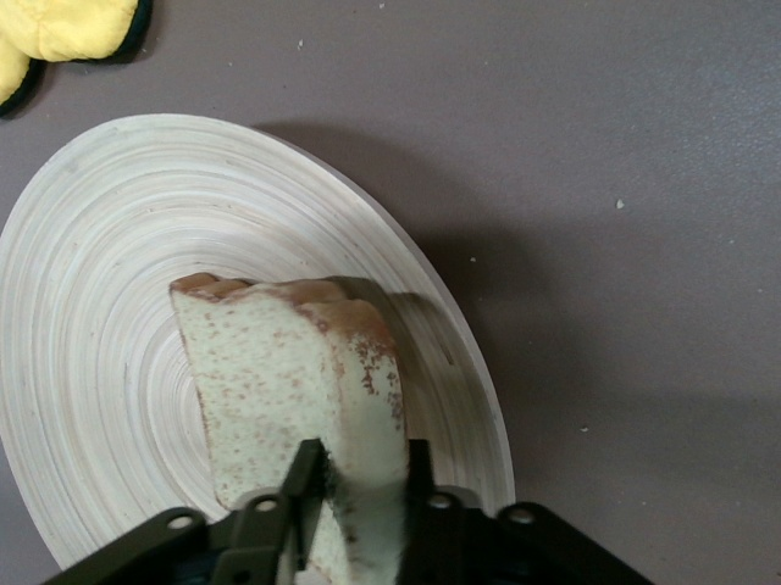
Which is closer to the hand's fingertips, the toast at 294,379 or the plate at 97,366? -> toast
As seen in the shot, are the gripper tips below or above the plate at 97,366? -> below
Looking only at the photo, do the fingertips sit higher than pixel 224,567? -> yes
